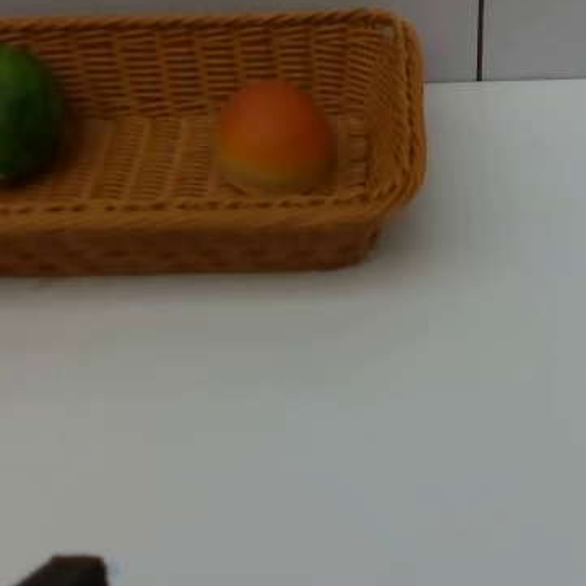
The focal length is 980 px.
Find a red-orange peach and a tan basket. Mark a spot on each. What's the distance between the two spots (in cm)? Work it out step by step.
Red-orange peach: pixel (273, 137), depth: about 54.1 cm
Tan basket: pixel (179, 68), depth: about 61.7 cm
Gap in the image plane: about 9.1 cm
Depth gap = 61.7 - 54.1 = 7.6 cm
Total distance = sqrt(gap in the image plane^2 + depth gap^2) = sqrt(9.1^2 + 7.6^2) = 11.9 cm
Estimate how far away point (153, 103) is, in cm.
62.6
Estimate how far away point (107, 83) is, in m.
0.619
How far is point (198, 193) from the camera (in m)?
0.576
